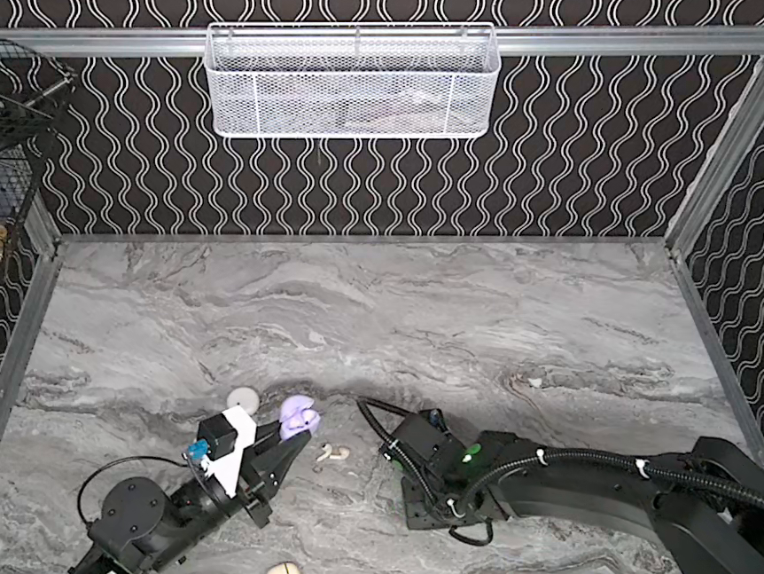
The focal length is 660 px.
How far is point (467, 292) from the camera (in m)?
1.153
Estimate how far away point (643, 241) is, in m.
1.239
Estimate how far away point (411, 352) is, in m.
1.076
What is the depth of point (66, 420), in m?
0.996
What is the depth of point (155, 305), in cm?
112.8
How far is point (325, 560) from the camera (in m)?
0.865
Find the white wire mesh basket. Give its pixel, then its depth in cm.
(329, 82), 103.9 cm
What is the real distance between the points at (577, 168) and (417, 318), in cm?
38.6
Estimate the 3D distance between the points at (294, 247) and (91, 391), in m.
0.439
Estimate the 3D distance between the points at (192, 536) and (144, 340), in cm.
49.3
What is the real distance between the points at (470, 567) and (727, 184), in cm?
78.4
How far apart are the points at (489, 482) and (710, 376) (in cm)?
63.1
